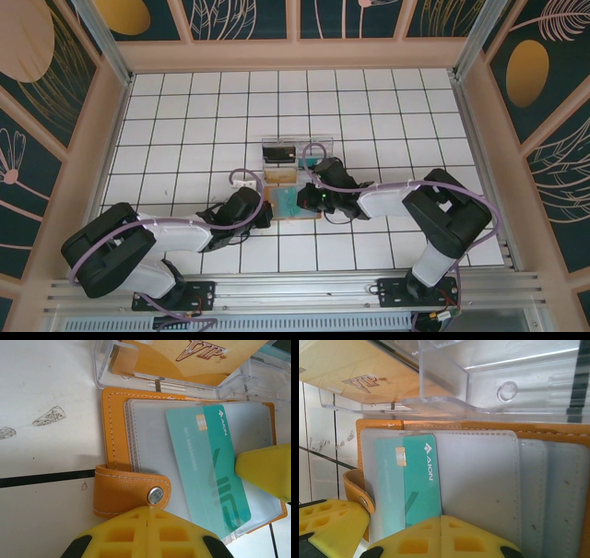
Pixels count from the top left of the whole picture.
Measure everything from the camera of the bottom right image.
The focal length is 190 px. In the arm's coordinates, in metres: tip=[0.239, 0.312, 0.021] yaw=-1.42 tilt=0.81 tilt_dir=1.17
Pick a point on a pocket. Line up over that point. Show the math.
Pocket: at (480, 478)
Going straight down, the gripper lands at: (451, 521)
Error right in the image ≈ 0.022 m
Error up in the image ≈ 0.027 m
Image right, in the arm's axes = (cos(yaw), sin(yaw)) = (cos(-1.42), sin(-1.42)) = (0.150, -0.989)
Image up, in the arm's axes = (-sin(yaw), cos(yaw)) = (0.989, 0.150)
Move = error right · image right + error up · image up = 0.022 · (0.150, -0.989) + 0.027 · (0.989, 0.150) = (0.030, -0.018) m
Goal = tip + move = (0.239, 0.312) + (0.030, -0.018) = (0.269, 0.294) m
Distance to move = √(0.030² + (-0.018)²) = 0.035 m
Lined up to begin with (within 0.02 m)? 0.035 ≥ 0.02, so no
